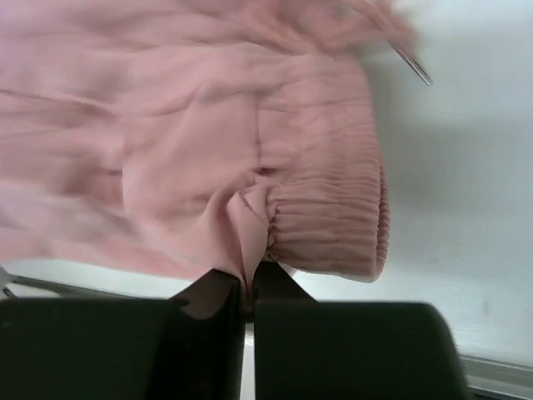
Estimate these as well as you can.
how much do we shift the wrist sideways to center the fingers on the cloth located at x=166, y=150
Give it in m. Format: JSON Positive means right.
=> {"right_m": -0.053}
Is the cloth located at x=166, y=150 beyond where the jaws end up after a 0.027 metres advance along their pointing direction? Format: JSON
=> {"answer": true}
